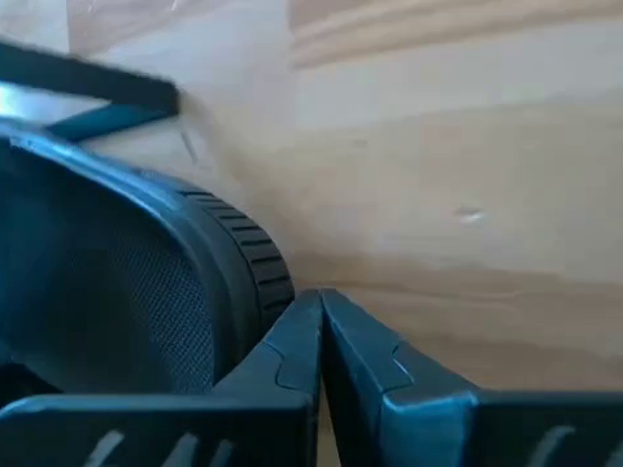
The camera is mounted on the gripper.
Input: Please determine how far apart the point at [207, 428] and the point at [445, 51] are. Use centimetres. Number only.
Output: 9.7
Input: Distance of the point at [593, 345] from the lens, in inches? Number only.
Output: 3.6
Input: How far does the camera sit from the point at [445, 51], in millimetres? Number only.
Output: 101
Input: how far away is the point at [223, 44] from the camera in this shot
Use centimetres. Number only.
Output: 13.6
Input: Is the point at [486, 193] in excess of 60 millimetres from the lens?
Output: yes
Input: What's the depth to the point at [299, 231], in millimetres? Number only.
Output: 126
